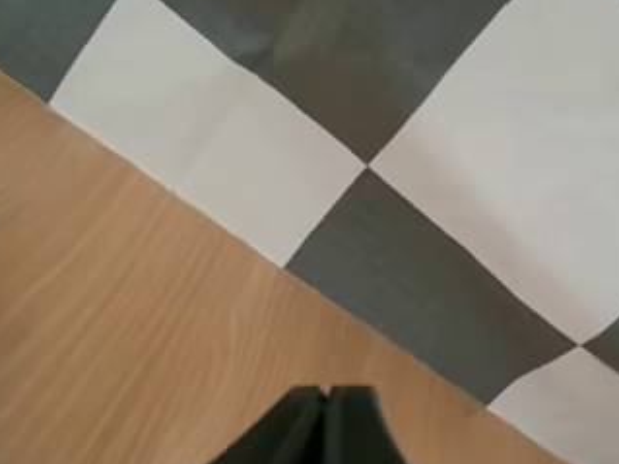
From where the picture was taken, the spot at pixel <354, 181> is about 0.41 metres away.
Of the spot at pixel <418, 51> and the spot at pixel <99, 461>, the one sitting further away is the spot at pixel <418, 51>.
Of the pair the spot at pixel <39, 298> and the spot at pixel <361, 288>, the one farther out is the spot at pixel <361, 288>.
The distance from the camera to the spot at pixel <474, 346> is 0.44 metres.
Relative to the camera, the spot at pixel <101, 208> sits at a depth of 0.39 metres.
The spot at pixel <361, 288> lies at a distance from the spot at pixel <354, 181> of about 0.07 metres.
